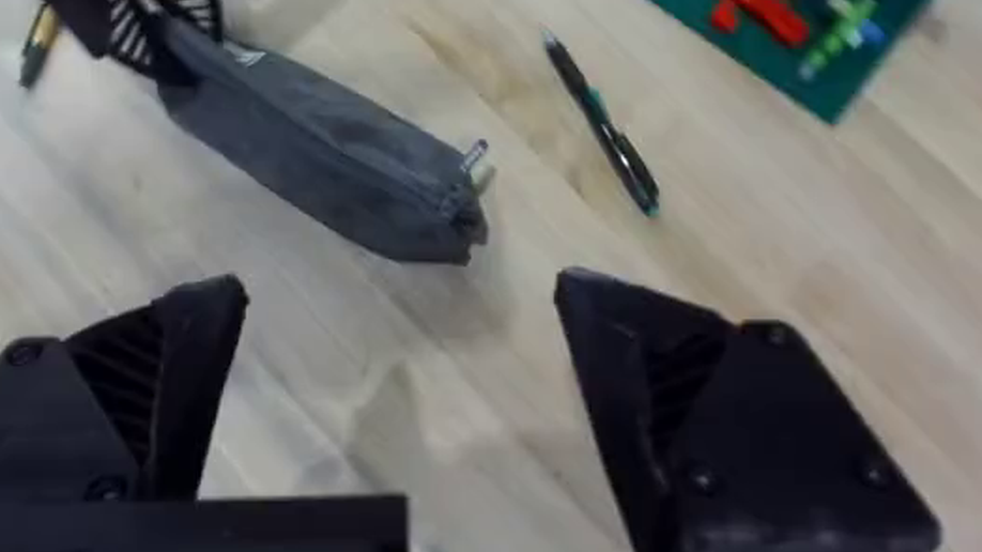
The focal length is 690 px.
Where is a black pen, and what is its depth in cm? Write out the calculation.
Pixel: (616, 145)
Opposite edges: (545, 32), (657, 210)
Apparent size = √((657 - 545)² + (210 - 32)²) = 210 px
Actual size ≈ 14.1 cm
Distance = focal length · actual size / apparent size = 690 · 14.1 / 210 = 46.3 cm
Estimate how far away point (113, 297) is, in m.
0.457
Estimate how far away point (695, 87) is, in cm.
45.7
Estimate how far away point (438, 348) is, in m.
0.439
